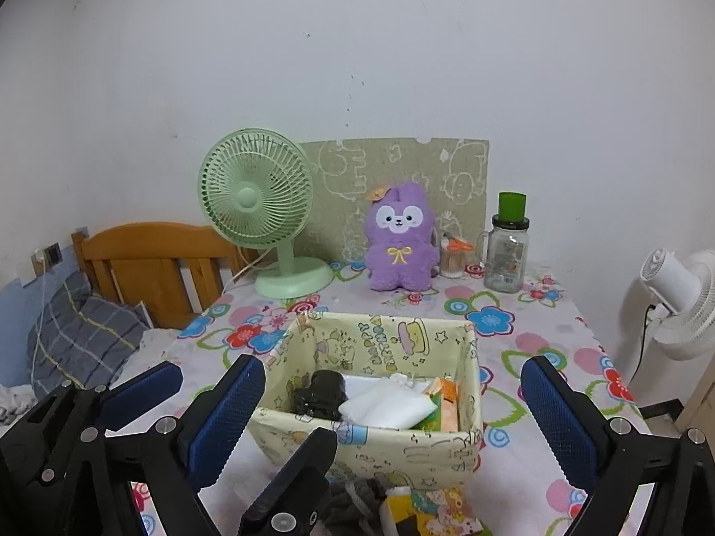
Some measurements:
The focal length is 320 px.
Question: Please work out how wide the purple plush toy at (401, 256) is.
Answer: 4.8 inches

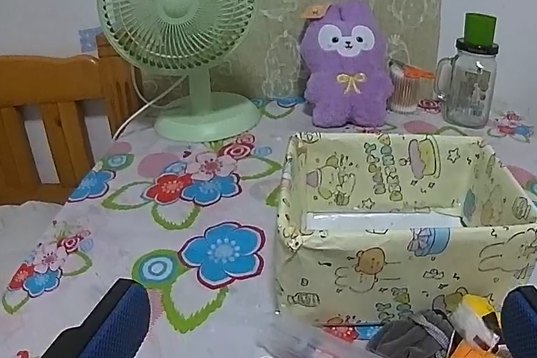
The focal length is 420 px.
Question: Please work out how wide the fuzzy purple plush at (348, 86) is.
Answer: 5.0 inches

